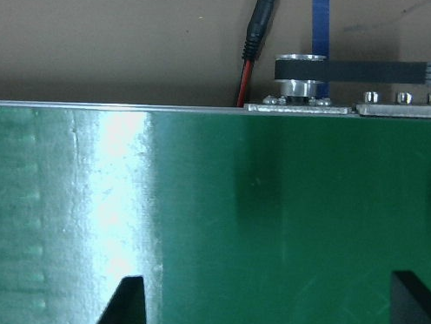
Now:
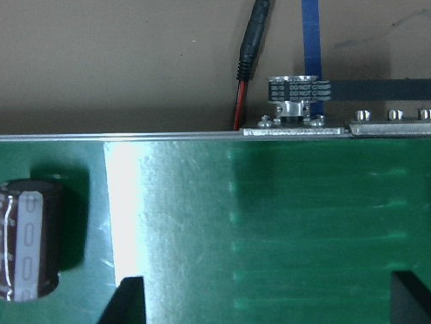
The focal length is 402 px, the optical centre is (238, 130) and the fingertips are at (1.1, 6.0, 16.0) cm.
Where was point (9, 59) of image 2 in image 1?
[9, 26]
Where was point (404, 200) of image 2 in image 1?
[409, 189]
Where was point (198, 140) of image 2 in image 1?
[202, 113]
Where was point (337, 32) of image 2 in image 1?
[347, 16]
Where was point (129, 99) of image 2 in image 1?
[131, 74]
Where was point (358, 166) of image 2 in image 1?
[364, 150]
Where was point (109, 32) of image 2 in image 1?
[114, 4]
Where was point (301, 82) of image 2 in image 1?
[309, 61]
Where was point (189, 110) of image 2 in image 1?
[193, 88]
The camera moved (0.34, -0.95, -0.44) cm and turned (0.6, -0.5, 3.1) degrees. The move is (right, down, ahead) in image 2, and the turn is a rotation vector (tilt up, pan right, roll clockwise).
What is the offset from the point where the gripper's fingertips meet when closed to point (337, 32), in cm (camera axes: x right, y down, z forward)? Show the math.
In image 1: (347, 16)
Lens distortion: small
Without the rotation = (347, 16) rotated by (-0.6, 0.5, -3.1) degrees = (344, 14)
Disparity in y = 14 − 32 = -18 px
Pixels from centre = 14 − 130 = -116 px
Depth = (focal length × move down − pixels from centre × move ahead) / disparity = (402 × (-0.95) − (-116) × (-0.44)) / (-18) = (-381.9 − 51.04) / (-18) = -432.94 / (-18) = 24.1 cm
Right of the camera = (x − centre x) × depth / focal length = (337 − 238) × 24.1 / 402 = 5.9 cm
Down from the camera = (y − centre y) × depth / focal length = (32 − 130) × 24.1 / 402 = -5.9 cm
Offset = (right, down, depth) − fingertips = (5.9, -5.9, 24.1) − (1.1, 6.0, 16.0) = (4.8, -11.9, 8.1) cm
Would the fingertips close on that exact spot? no
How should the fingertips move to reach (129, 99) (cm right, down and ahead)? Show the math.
In image 1: (131, 74)
Lens distortion: small
Without the rotation = (131, 74) rotated by (-0.6, 0.5, -3.1) degrees = (132, 84)
Disparity in y = 84 − 99 = -15 px
Pixels from centre = 84 − 130 = -46 px
Depth = (focal length × move down − pixels from centre × move ahead) / disparity = (402 × (-0.95) − (-46) × (-0.44)) / (-15) = (-381.9 − 20.24) / (-15) = -402.14 / (-15) = 26.8 cm
Right of the camera = (x − centre x) × depth / focal length = (129 − 238) × 26.8 / 402 = -7.3 cm
Down from the camera = (y − centre y) × depth / focal length = (99 − 130) × 26.8 / 402 = -2.1 cm
Offset = (right, down, depth) − fingertips = (-7.3, -2.1, 26.8) − (1.1, 6.0, 16.0) = (-8.4, -8.1, 10.8) cm
Would the fingertips close on that exact spot? no
